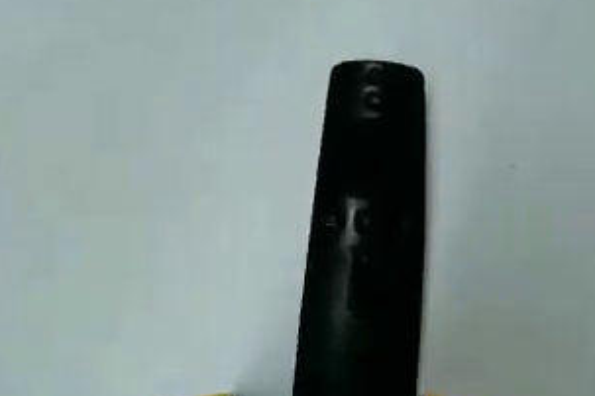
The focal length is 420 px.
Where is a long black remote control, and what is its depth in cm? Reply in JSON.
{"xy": [356, 375], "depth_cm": 11.8}
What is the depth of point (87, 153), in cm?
16.4
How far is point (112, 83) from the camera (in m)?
0.18
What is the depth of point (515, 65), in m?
0.18
